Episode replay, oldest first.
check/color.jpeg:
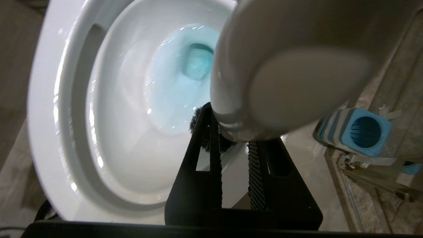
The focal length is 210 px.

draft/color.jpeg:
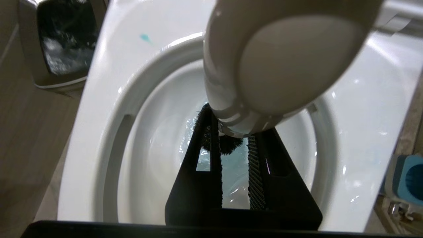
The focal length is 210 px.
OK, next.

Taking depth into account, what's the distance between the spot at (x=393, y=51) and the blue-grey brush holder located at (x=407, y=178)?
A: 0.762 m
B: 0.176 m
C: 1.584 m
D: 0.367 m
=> D
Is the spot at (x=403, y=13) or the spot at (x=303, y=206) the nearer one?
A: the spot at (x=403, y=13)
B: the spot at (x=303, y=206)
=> B
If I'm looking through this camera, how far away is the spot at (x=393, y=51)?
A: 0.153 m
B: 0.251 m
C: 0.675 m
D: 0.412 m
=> B
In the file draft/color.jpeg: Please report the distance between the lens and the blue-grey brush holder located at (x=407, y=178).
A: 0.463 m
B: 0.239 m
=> A
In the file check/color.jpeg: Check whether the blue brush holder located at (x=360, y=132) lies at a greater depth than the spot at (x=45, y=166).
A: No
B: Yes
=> B
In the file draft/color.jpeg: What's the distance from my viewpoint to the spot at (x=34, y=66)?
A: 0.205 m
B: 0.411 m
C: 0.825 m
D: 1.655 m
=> B
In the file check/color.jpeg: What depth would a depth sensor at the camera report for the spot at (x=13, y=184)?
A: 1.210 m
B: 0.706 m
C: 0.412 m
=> B
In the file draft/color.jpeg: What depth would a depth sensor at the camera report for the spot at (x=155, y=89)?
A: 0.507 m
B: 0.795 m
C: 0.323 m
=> C
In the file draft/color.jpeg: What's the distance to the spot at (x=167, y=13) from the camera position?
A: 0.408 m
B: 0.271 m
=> B
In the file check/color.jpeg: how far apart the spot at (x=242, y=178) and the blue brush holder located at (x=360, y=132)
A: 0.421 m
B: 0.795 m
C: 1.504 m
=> A
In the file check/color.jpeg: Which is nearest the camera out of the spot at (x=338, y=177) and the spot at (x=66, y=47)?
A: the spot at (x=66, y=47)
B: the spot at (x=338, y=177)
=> A
